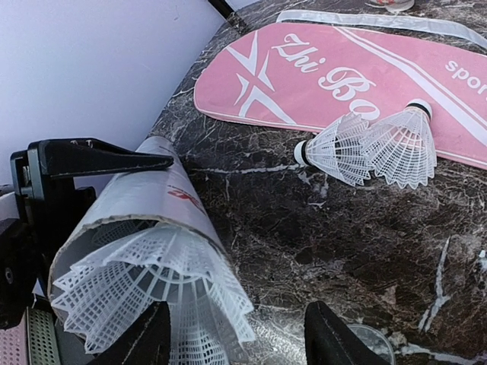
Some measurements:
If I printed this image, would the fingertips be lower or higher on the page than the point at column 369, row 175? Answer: Lower.
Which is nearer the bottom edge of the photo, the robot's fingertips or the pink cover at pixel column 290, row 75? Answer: The robot's fingertips.
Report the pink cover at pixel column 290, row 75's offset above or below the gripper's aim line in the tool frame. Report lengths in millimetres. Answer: 77 mm up.
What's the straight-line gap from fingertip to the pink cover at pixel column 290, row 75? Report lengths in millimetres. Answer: Roughly 338 mm.
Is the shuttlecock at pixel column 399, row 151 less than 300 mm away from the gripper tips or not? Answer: Yes.
